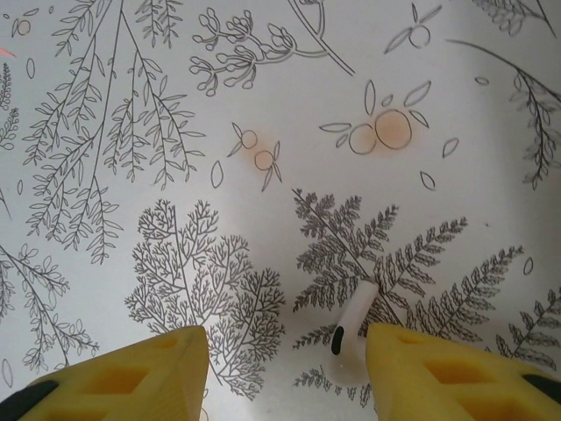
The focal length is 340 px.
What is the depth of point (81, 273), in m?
0.13
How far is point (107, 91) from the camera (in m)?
0.13
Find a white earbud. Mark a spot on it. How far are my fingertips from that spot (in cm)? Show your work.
Where the fingertips would meet: at (287, 340), depth: about 9.3 cm
White earbud: at (347, 367), depth: about 11.1 cm
Forward = object depth - fingertip depth = 11.1 - 9.3 = 1.8 cm
Right of the fingertips: about 2.0 cm
Down from the fingertips: about 1.6 cm
Distance = sqrt(forward^2 + right^2 + down^2) = sqrt(1.8^2 + 2.0^2 + 1.6^2) = 3.1 cm
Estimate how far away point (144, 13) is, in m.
0.13
